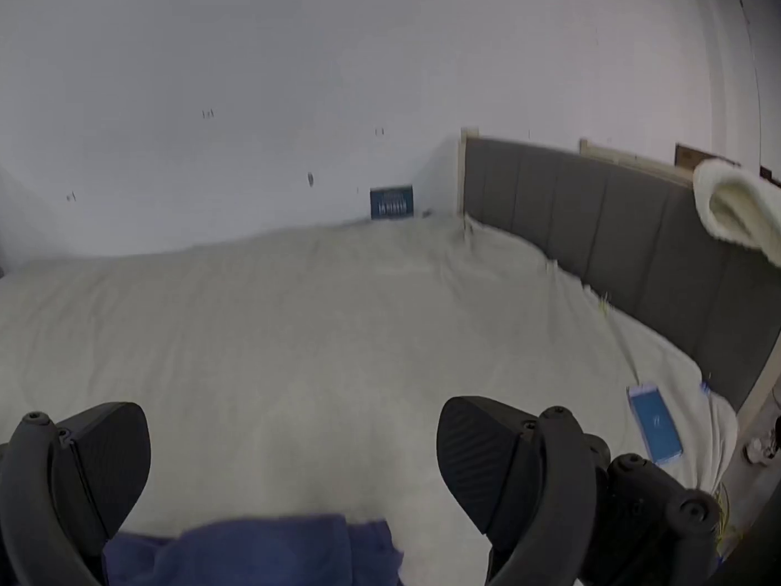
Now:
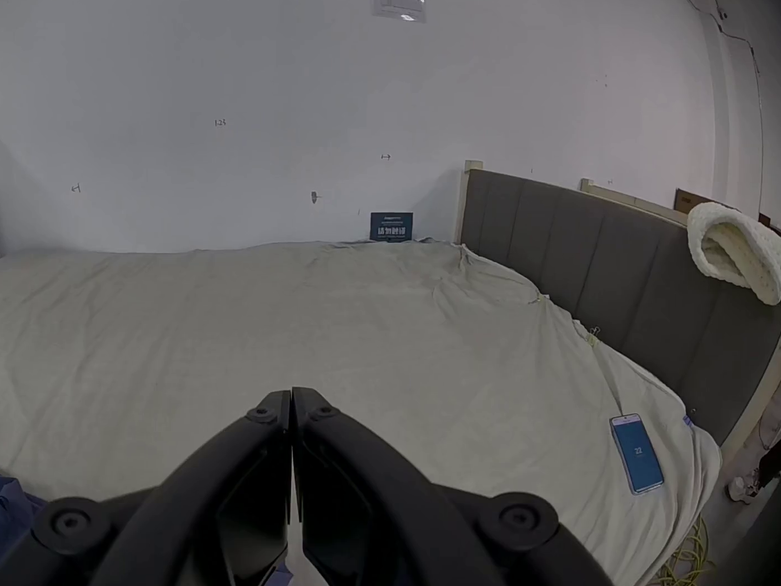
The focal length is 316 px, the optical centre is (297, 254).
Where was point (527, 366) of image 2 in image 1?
[540, 338]
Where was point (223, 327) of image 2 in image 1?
[230, 323]
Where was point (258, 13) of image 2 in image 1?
[234, 0]
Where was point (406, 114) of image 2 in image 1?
[397, 87]
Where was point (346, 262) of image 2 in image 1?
[349, 243]
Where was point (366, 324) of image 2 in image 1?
[374, 306]
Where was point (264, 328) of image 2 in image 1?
[272, 320]
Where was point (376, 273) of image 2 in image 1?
[380, 252]
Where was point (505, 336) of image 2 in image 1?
[516, 307]
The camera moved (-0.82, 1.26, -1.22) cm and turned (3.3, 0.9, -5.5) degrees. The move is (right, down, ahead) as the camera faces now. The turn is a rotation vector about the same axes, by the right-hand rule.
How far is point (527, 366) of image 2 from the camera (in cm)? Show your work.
Match in image 1: (540, 338)
Lens distortion: too large to triangulate
Depth ≈ 44.8 cm
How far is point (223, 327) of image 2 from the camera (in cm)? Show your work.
Match in image 1: (230, 323)
Lens distortion: small
Without the rotation = (230, 323) rotated by (-3.3, -0.9, 5.5) degrees = (217, 335)
Disparity in y = 335 - 327 = 8 px, too small to triangulate
Depth ≈ 63.3 cm
